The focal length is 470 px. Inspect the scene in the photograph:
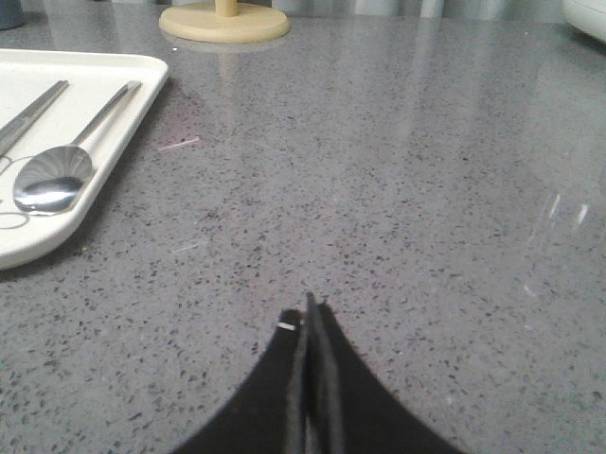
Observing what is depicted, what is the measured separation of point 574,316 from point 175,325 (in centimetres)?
16.1

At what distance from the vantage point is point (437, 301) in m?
0.196

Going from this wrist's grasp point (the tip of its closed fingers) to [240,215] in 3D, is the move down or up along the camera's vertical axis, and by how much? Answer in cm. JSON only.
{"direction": "up", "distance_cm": 3.2}

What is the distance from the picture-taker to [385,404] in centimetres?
7.3

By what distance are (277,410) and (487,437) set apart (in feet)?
0.349

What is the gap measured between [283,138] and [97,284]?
16.2 centimetres

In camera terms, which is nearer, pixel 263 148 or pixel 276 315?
pixel 276 315

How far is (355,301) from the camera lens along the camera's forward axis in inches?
7.64

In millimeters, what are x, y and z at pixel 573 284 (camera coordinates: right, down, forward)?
(122, 30, 209)

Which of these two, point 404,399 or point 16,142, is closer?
point 404,399

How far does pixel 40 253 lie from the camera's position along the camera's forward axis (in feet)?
0.649

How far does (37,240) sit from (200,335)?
0.264 ft

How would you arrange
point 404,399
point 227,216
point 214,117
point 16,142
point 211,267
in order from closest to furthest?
point 404,399 → point 211,267 → point 227,216 → point 16,142 → point 214,117

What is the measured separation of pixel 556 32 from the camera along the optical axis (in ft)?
1.962

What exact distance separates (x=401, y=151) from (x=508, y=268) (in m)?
0.117

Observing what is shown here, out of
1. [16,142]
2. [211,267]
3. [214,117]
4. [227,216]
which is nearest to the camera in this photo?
[211,267]

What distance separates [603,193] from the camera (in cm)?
27.5

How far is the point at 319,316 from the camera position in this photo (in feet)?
0.351

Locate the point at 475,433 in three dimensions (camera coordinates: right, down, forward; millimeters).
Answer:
(56, 69, 149)

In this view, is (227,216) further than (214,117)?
No

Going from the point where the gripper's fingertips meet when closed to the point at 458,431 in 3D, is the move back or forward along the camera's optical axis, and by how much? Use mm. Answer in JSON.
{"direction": "forward", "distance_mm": 33}

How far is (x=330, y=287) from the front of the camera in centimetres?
20.0

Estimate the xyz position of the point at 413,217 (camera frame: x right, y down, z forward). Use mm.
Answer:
(60, 1, 247)

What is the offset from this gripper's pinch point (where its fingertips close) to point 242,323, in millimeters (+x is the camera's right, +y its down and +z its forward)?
(-25, 10, 65)

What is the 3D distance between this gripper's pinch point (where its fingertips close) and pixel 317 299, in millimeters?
77

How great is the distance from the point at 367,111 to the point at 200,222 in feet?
0.606

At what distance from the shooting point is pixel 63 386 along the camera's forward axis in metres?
0.156
